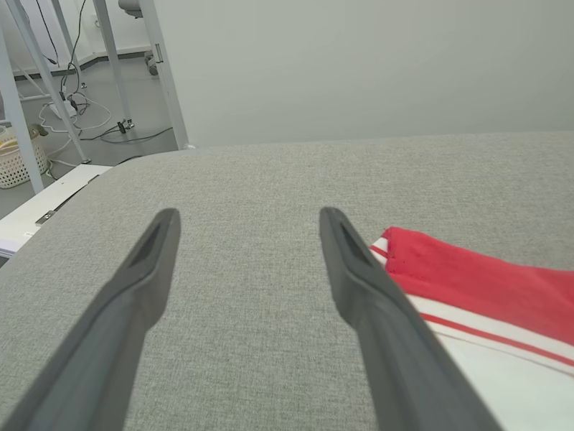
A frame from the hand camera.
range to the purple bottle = Not in view
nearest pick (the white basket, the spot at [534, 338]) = The spot at [534, 338]
